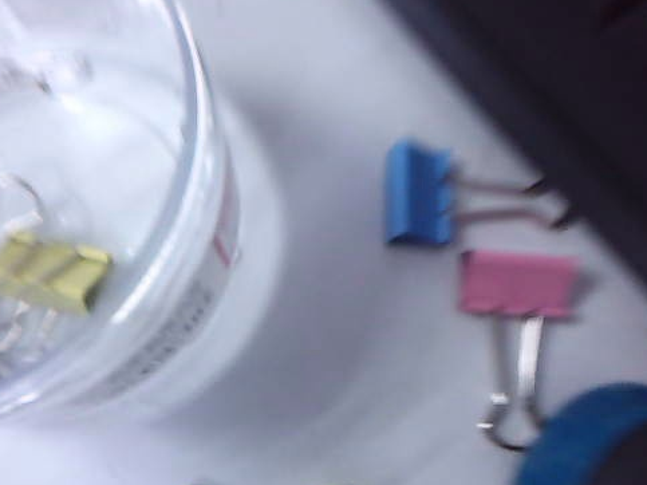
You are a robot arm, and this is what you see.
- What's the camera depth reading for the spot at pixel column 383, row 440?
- 14.9 centimetres.
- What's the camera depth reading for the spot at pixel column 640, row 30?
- 15.4 centimetres.
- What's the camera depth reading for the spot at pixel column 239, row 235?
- 16.0 centimetres.
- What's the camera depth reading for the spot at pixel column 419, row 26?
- 16.9 centimetres.
